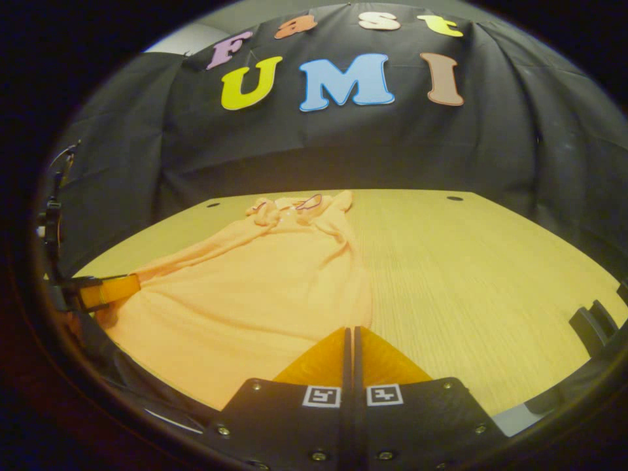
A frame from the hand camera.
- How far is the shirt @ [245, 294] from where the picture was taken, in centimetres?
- around 22.4cm
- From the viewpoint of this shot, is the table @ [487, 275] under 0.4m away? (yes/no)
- yes
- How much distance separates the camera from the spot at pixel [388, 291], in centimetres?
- around 21.2cm
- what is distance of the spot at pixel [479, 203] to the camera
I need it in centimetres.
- around 50.1cm
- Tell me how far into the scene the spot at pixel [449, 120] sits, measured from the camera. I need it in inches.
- around 21.8in
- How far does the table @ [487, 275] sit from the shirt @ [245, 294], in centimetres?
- around 30.6cm
